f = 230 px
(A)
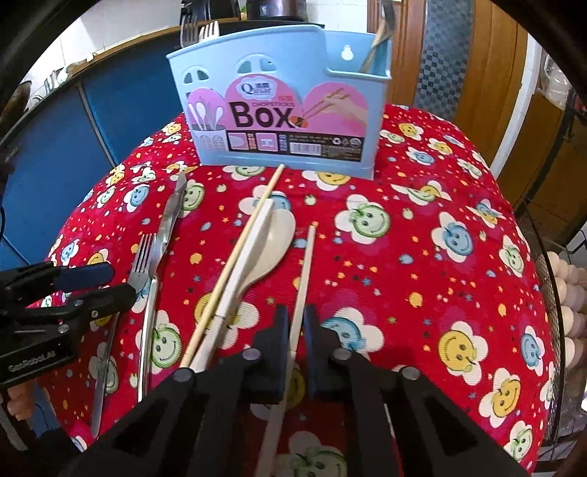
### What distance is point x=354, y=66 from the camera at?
The camera is 144mm from point x=354, y=66.

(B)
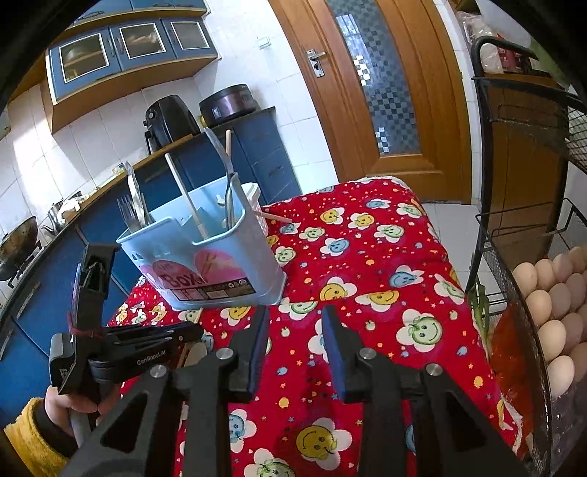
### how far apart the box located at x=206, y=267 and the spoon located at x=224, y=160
approx 109mm

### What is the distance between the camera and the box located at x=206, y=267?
Approximately 219mm.

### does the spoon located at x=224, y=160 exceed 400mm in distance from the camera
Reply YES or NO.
NO

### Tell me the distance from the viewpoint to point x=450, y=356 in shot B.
Looks like 127mm.

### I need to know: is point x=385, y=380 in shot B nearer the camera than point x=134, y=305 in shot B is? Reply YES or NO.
YES

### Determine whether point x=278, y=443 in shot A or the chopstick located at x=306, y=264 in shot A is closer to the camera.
Point x=278, y=443 in shot A is nearer the lens.

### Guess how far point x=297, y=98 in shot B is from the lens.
The camera is 1116mm from point x=297, y=98 in shot B.

